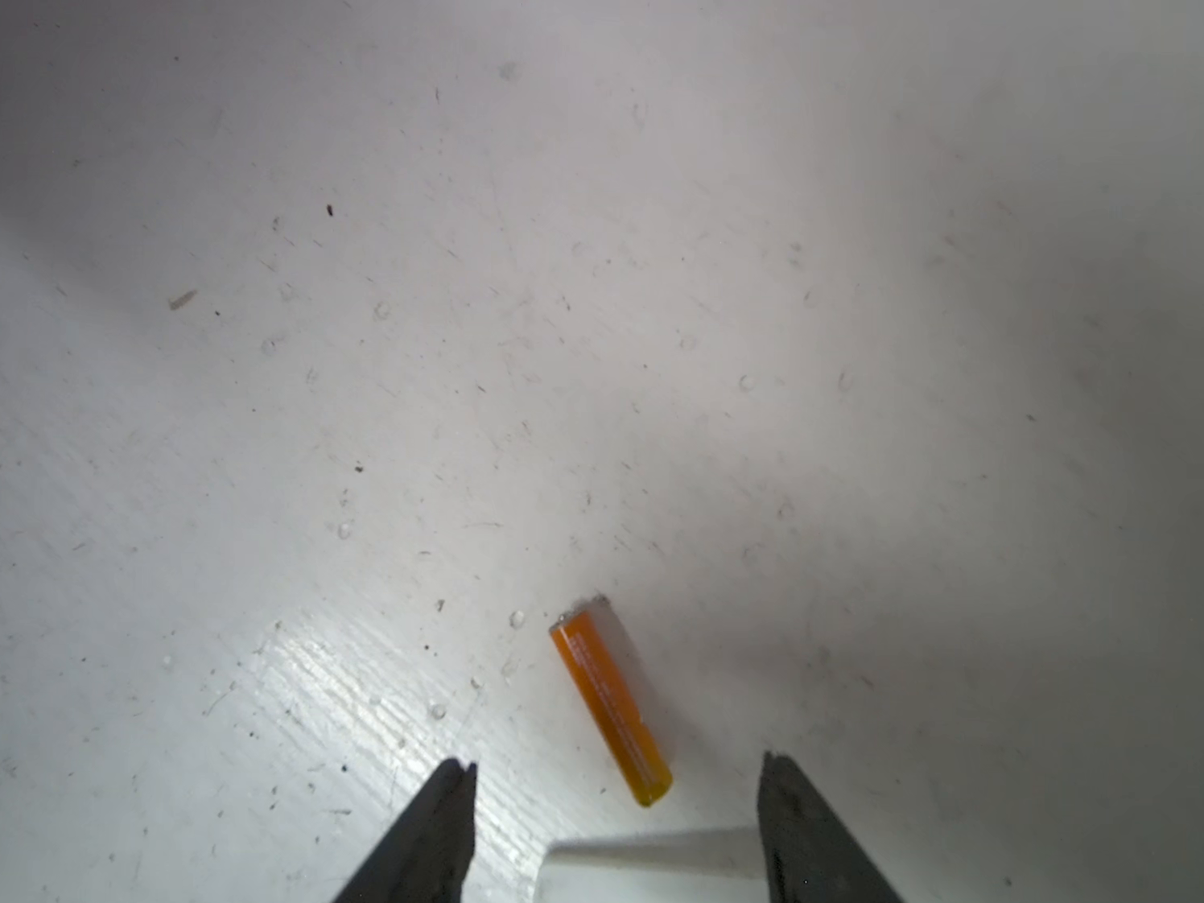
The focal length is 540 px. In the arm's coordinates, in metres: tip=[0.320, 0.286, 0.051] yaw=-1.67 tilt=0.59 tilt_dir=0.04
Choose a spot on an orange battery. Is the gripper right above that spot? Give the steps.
Orange battery: at (612, 706)
Going straight down, the gripper lands at: (623, 723)
Offset right in the image ≈ -0.002 m
Offset up in the image ≈ 0.004 m
Image right, in the arm's axes = (cos(yaw), sin(yaw)) = (cos(-1.67), sin(-1.67)) = (-0.099, -0.995)
Image up, in the arm's axes = (-sin(yaw), cos(yaw)) = (0.995, -0.099)
Move = offset right × image right + offset up × image up = -0.002 × (-0.099, -0.995) + 0.004 × (0.995, -0.099) = (0.004, 0.002) m
Target = tip + move = (0.320, 0.286) + (0.004, 0.002) = (0.324, 0.288) m
Distance to move = √(0.004² + 0.002²) = 0.004 m
Lined up (within 0.02 m)? 0.004 < 0.02, so yes
